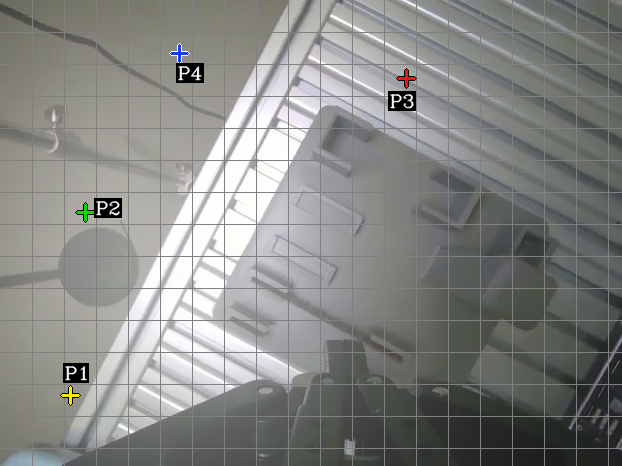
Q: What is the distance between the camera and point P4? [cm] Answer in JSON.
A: {"estimate_cm": 113.0}
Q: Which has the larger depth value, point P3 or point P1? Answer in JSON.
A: {"estimate": "point P1"}
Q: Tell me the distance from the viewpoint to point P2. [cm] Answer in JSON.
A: {"estimate_cm": 116.5}
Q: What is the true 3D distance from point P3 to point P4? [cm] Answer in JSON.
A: {"estimate_cm": 101.9}
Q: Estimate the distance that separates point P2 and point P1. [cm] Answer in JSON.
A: {"estimate_cm": 57.8}
